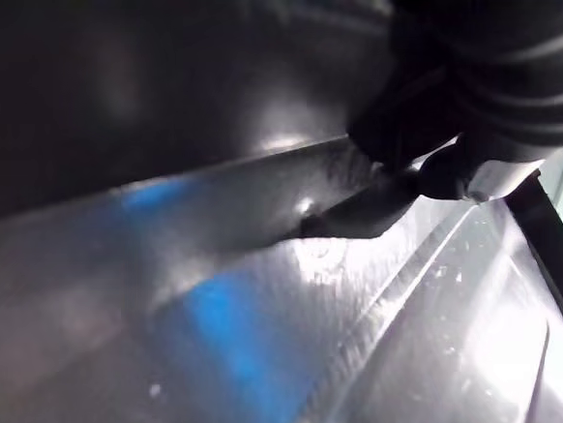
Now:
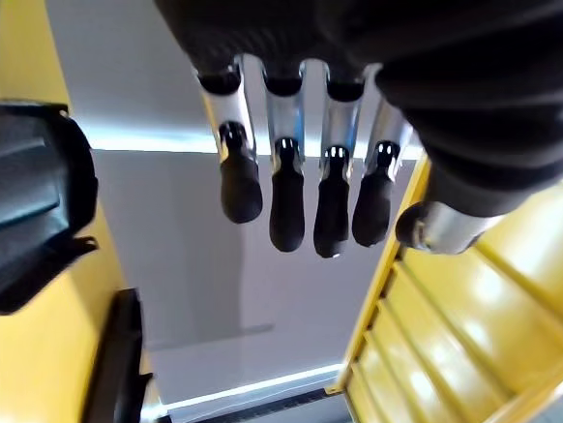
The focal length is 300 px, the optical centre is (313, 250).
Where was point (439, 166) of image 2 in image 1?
on the gripper
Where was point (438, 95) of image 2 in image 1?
on the gripper
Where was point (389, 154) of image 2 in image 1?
moved
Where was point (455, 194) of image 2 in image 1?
on the gripper
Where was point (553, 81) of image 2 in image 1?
on the gripper
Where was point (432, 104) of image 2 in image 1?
on the gripper
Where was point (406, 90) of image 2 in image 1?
on the gripper
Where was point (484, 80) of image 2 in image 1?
on the gripper
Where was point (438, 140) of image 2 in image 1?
on the gripper
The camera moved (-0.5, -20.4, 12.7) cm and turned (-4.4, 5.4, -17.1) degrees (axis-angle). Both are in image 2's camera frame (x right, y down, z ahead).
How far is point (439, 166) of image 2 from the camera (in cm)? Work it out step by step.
Same point in image 1: it moves with the camera, so can't triangulate
Depth ≈ 6.3 cm
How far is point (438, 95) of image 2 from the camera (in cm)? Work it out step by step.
Same point in image 1: it moves with the camera, so can't triangulate
Depth ≈ 5.1 cm
